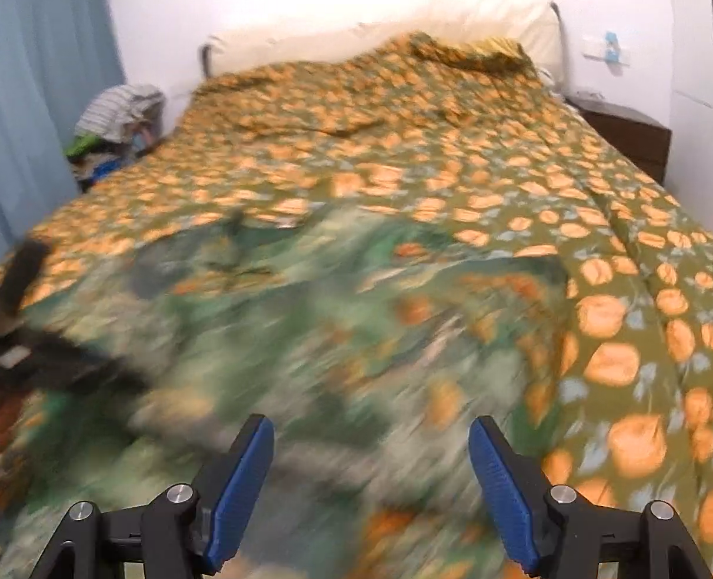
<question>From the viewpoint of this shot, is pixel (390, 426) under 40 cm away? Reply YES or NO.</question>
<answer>YES</answer>
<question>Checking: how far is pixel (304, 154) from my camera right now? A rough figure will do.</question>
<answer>81 cm</answer>
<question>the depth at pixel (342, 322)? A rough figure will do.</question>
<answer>26 cm</answer>
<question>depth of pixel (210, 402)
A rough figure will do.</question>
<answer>23 cm</answer>
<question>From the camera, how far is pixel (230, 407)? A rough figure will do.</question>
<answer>22 cm</answer>
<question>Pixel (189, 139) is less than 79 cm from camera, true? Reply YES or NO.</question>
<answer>NO</answer>
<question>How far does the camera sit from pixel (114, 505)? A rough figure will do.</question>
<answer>17 cm</answer>
